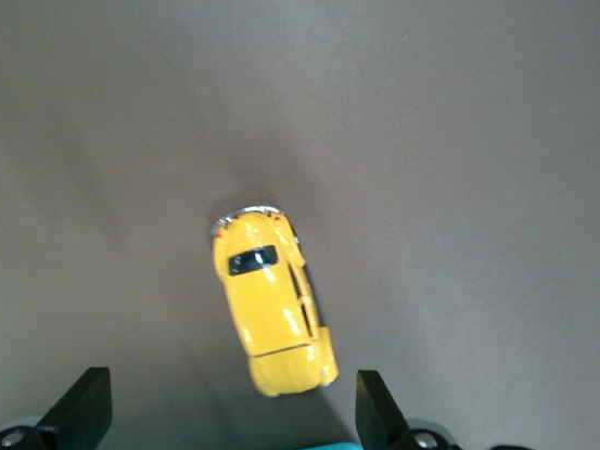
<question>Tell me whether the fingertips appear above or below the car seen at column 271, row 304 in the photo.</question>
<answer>The fingertips appear below the car seen at column 271, row 304 in the photo.</answer>
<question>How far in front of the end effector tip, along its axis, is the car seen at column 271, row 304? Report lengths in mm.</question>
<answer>The car seen at column 271, row 304 is 48 millimeters ahead.</answer>
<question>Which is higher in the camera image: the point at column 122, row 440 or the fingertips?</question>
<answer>In the camera image, the fingertips appear higher than the point at column 122, row 440.</answer>
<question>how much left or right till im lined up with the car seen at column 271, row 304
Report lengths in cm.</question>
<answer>1.5 centimeters right to line up with the car seen at column 271, row 304.</answer>
